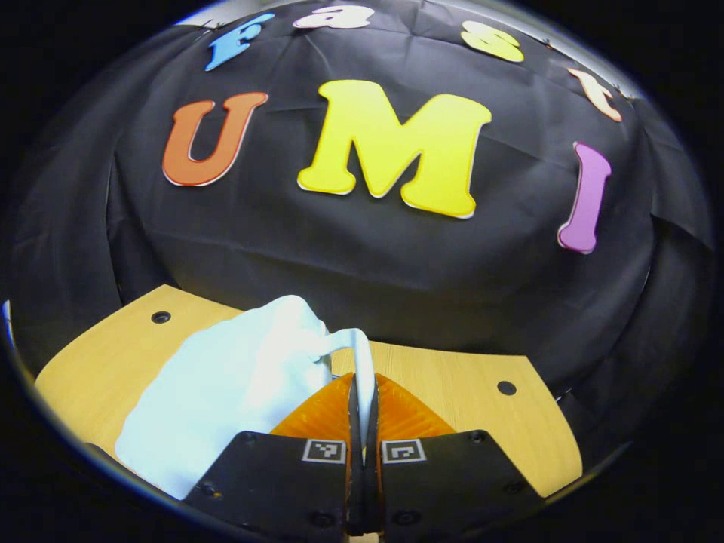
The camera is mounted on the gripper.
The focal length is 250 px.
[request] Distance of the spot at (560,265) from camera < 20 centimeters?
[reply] Nope
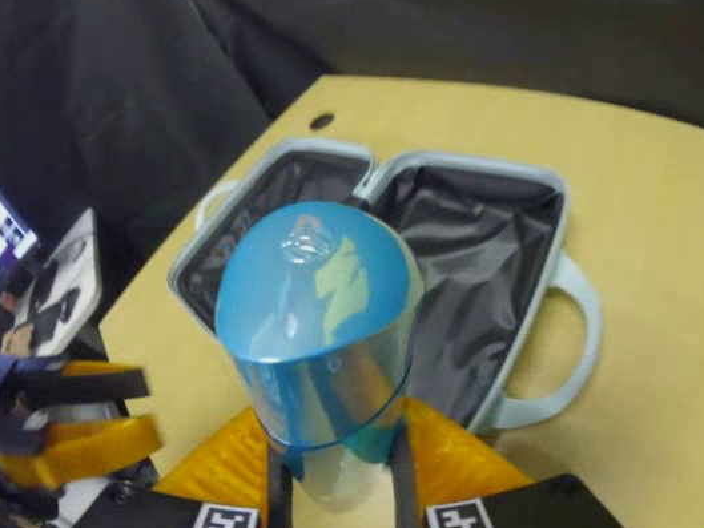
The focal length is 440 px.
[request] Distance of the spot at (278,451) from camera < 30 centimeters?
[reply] Yep
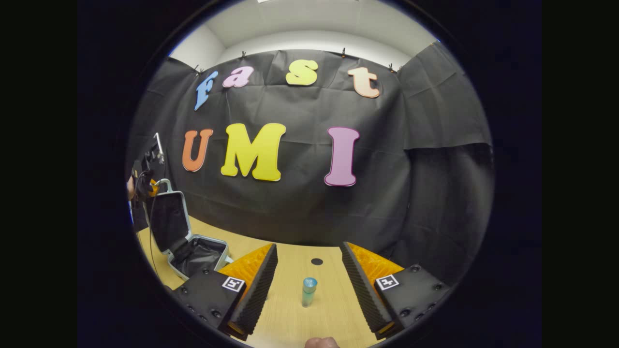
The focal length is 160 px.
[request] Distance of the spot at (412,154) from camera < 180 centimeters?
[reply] Yep
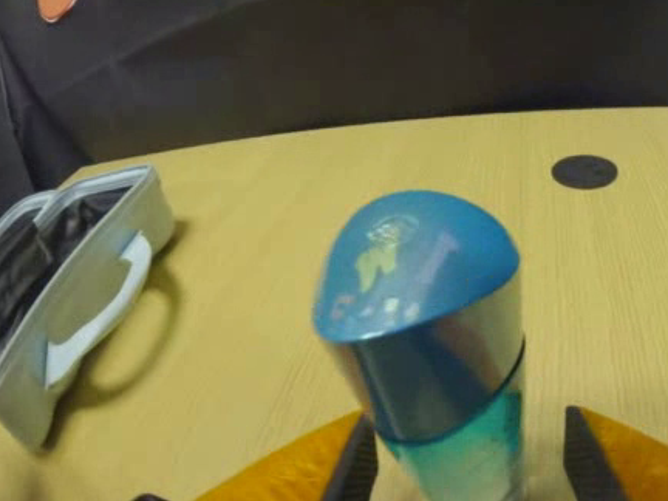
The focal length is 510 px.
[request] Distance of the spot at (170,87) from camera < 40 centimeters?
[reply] Nope
